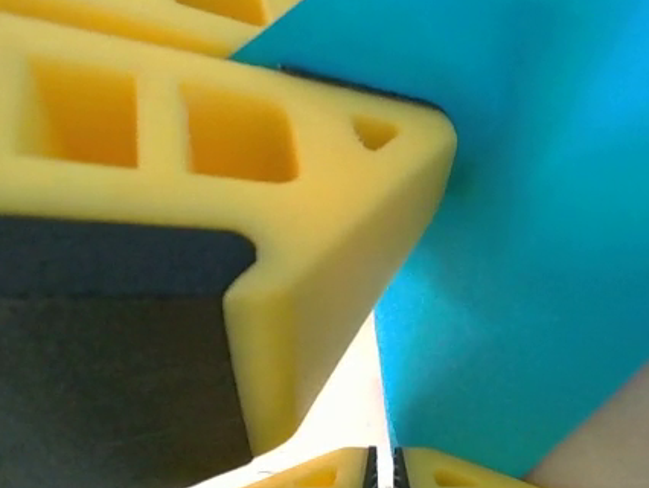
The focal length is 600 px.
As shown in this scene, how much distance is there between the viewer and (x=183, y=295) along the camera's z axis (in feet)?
0.128

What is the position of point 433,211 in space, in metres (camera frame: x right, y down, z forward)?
(0.013, -0.004, 0.071)

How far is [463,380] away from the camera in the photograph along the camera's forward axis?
7.8 cm

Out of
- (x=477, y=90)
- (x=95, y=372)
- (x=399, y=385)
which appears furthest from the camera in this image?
(x=399, y=385)

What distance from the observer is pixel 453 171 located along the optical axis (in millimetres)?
71

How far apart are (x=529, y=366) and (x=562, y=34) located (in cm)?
3.7

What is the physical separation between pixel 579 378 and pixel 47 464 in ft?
0.176

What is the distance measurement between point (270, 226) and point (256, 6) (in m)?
0.035

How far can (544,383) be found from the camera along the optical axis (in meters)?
0.068

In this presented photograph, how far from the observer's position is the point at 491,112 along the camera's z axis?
0.066 meters

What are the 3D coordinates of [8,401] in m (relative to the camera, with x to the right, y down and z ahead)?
(-0.022, 0.011, 0.043)

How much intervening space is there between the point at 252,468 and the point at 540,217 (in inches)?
4.16

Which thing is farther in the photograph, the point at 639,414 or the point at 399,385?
the point at 399,385

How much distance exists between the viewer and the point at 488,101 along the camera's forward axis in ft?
0.214

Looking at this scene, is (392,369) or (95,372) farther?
(392,369)

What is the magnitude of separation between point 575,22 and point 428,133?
1.8 centimetres

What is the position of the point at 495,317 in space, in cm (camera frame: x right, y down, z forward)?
(2.1, 0.9, 7.1)

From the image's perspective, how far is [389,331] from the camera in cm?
8.6

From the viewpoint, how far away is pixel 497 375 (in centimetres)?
7.3

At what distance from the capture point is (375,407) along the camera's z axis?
3.93 inches

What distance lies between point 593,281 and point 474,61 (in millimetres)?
27

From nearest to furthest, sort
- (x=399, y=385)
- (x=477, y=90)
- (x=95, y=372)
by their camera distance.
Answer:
1. (x=95, y=372)
2. (x=477, y=90)
3. (x=399, y=385)
